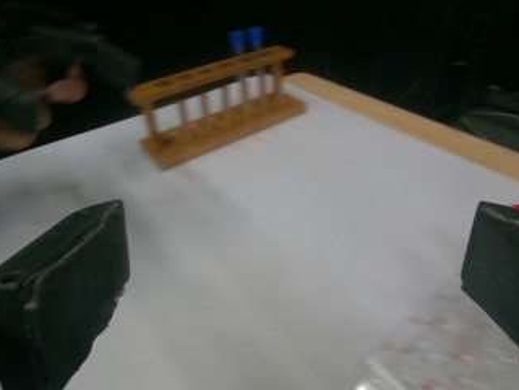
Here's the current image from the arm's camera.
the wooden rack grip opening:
10 cm
